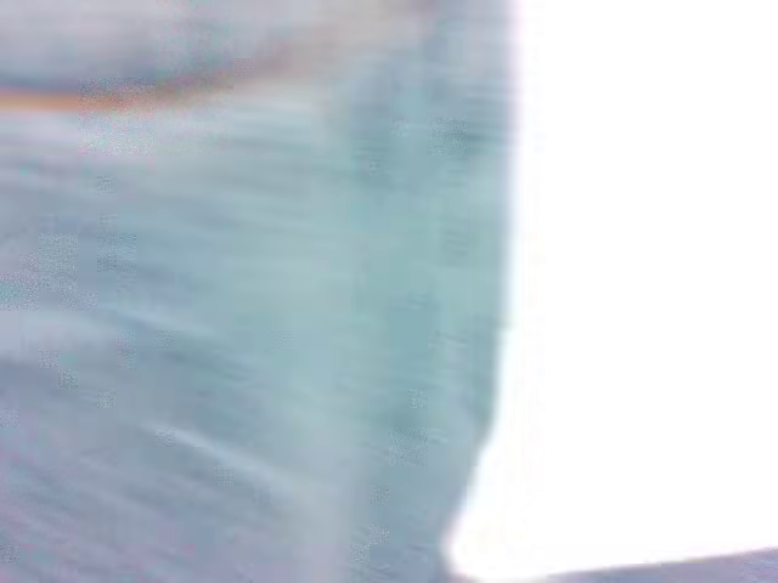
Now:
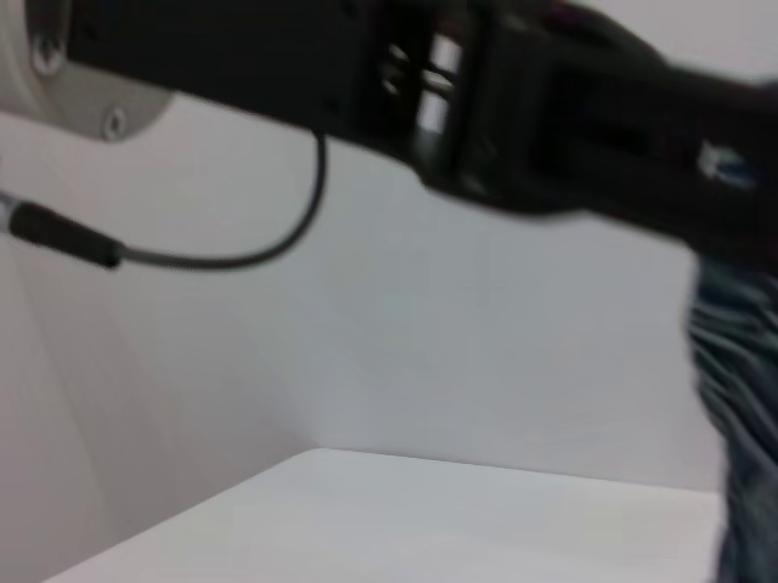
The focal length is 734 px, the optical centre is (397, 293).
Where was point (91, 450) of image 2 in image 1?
out of view
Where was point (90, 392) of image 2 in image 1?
out of view
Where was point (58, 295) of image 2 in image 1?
out of view
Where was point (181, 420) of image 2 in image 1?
out of view
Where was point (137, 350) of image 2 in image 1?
out of view
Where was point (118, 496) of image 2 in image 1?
out of view
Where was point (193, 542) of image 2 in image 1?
out of view
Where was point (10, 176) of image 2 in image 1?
out of view
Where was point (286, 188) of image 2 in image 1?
out of view
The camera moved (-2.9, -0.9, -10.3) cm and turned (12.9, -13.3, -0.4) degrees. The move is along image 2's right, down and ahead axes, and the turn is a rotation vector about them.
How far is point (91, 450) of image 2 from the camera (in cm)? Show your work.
In image 1: out of view, so can't triangulate
Depth by eye ≈ 100.9 cm
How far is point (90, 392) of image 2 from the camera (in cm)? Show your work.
In image 1: out of view, so can't triangulate
Depth by eye ≈ 96.6 cm
